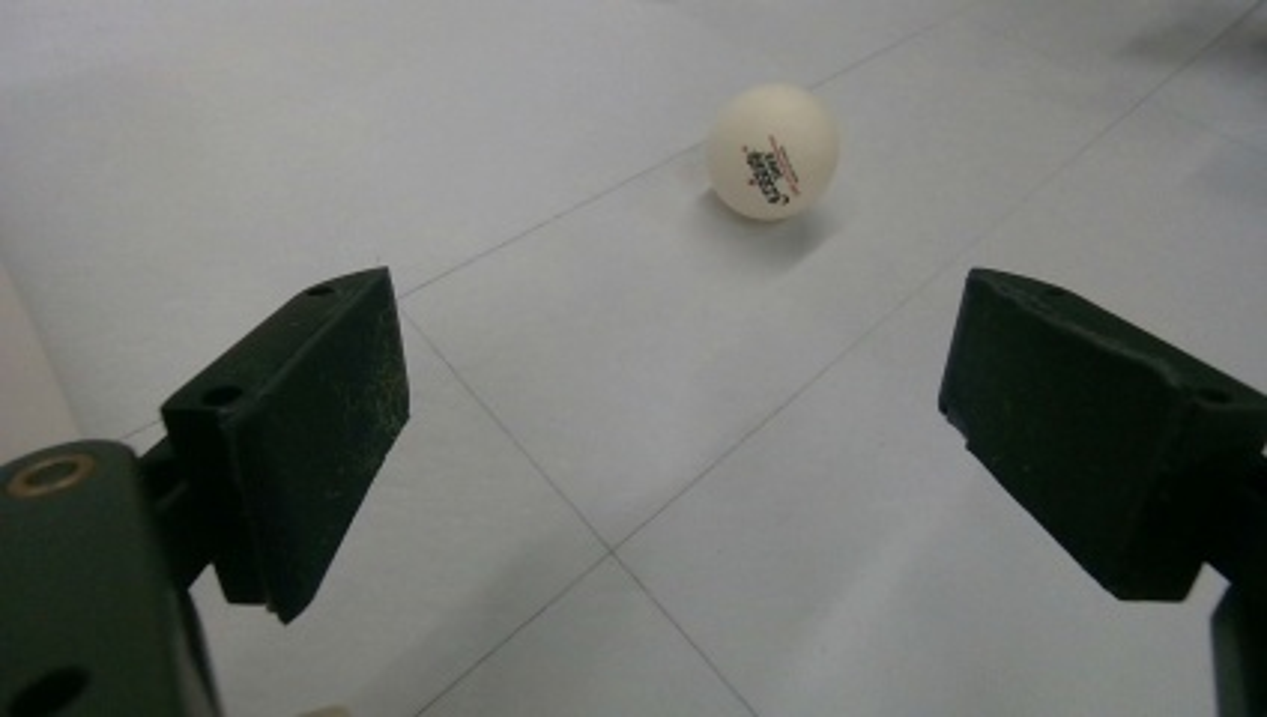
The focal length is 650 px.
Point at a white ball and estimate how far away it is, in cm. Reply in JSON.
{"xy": [772, 150], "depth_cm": 18.1}
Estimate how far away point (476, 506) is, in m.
0.143
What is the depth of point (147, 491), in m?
0.062
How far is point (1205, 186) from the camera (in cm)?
24.5
